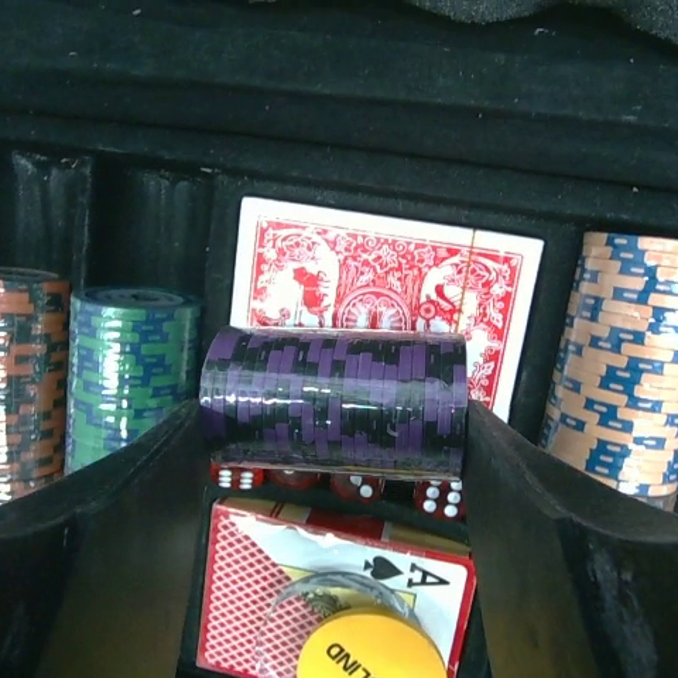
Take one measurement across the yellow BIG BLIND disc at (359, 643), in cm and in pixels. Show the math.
Actual span ~ 4.0 cm
Opposite edges: (305, 643), (432, 643)
Apparent span = 432 - 305 = 127 px
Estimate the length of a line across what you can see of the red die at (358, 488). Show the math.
Actual span ~ 1.7 cm
Opposite edges: (331, 485), (382, 491)
Apparent span = sqrt((382 - 331)**2 + (491 - 485)**2) = 51 px
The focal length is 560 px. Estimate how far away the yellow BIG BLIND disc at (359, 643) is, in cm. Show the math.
Distance from the camera = focal length * actual span / apparent span = 560 * 4.0 / 127 = 17.6 cm
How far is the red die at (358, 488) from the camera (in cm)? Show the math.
Distance from the camera = focal length * actual span / apparent span = 560 * 1.7 / 51 = 18.7 cm
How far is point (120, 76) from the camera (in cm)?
12.9
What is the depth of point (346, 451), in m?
0.138
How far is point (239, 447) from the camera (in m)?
0.141
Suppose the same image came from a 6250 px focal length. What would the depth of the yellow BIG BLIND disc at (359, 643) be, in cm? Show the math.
Distance from the camera = focal length * actual span / apparent span = 6250 * 4.0 / 127 = 196.9 cm
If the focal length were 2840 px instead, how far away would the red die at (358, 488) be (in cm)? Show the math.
Distance from the camera = focal length * actual span / apparent span = 2840 * 1.7 / 51 = 94.7 cm
